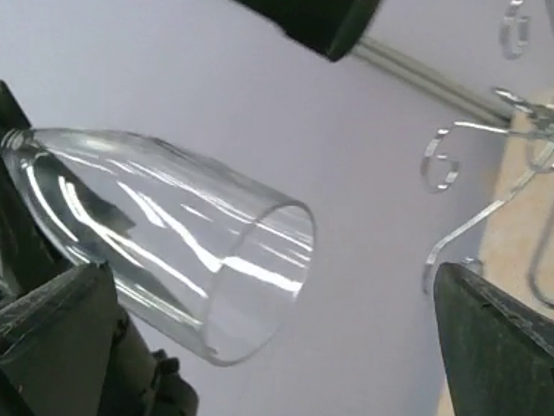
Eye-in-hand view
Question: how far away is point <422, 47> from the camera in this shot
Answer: Approx. 102.1 cm.

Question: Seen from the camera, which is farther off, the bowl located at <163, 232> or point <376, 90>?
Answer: Point <376, 90>.

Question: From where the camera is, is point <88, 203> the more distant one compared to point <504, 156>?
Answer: No.

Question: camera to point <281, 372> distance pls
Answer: Approx. 93.3 cm.

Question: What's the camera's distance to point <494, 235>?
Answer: Approx. 97.5 cm.

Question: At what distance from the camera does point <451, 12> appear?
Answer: Approx. 91.7 cm.

